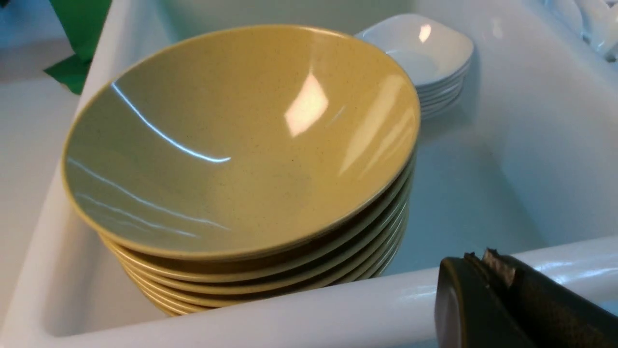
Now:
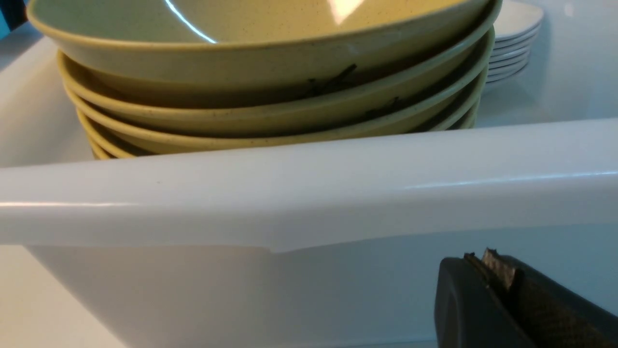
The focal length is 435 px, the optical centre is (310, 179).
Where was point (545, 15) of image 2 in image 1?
[475, 50]
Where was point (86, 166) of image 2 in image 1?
[143, 332]
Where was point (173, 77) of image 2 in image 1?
[189, 258]
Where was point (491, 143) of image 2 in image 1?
[404, 291]
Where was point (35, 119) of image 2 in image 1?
[79, 262]
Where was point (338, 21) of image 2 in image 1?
[296, 105]
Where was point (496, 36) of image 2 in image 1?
[430, 81]
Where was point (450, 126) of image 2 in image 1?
[385, 232]
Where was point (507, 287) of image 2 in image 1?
on the gripper
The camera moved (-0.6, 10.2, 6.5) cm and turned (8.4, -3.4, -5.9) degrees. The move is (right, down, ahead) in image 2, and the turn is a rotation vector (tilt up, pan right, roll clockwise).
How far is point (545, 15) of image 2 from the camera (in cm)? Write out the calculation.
Match in image 1: (475, 50)
Lens distortion: small
Corrected for the turn = (475, 50) rotated by (-8.4, 3.4, 5.9) degrees = (509, 133)
Shift in y = 133 - 15 = 118 px
Pixels from centre = 133 - 179 = -46 px
Depth = (focal length * move down - pixels from centre * move ahead) / shift = (435 * 10.2 - (-46) * 6.5) / 118 = (4437 - (-299)) / 118 = 4736 / 118 = 40.1 cm
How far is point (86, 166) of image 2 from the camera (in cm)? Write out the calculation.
Match in image 1: (143, 332)
Lens distortion: small
Corrected for the turn = (143, 332) rotated by (-8.4, 3.4, 5.9) degrees = (144, 386)
Shift in y = 386 - 166 = 220 px
Pixels from centre = 386 - 179 = 207 px
Depth = (focal length * move down - pixels from centre * move ahead) / shift = (435 * 10.2 - 207 * 6.5) / 220 = (4437 - 1345.5) / 220 = 3091.5 / 220 = 14.1 cm
